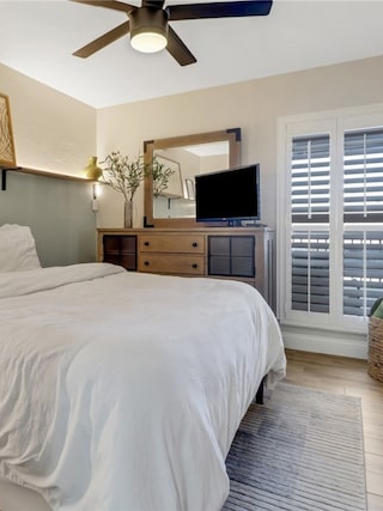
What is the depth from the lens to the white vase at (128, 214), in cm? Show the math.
Opposite edges: (128, 200), (128, 228)
Actual size across the view ≈ 31.2 cm
Apparent size = 228 − 200 = 28 px
Focal length ≈ 370 px
Depth = focal length × actual size / apparent size = 370 × 31.2 / 28 = 412.3 cm
